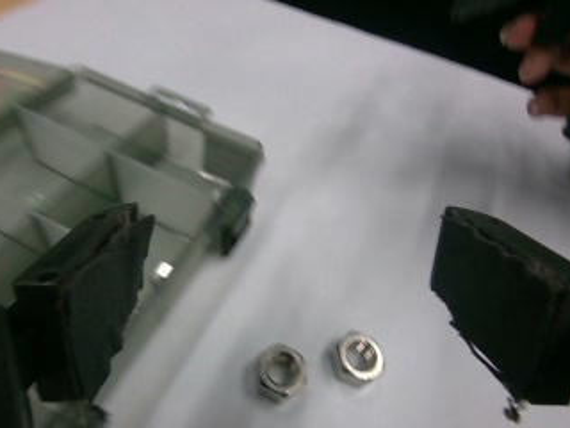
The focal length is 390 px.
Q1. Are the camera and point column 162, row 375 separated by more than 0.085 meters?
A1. Yes.

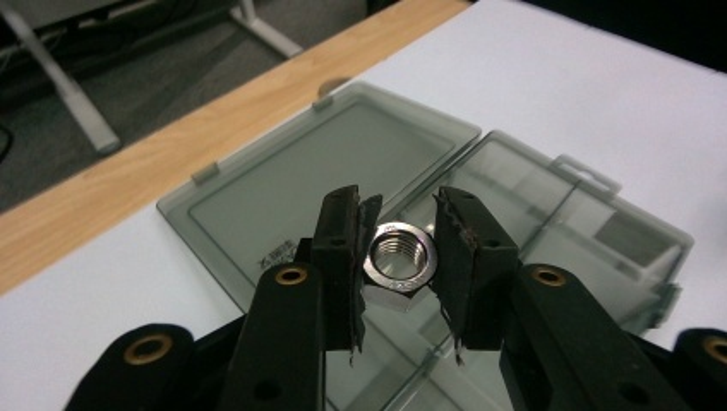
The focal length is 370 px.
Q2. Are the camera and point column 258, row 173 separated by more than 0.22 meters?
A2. Yes.

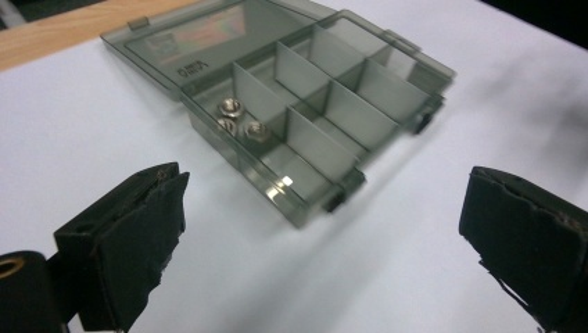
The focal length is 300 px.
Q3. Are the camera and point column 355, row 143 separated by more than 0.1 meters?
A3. Yes.

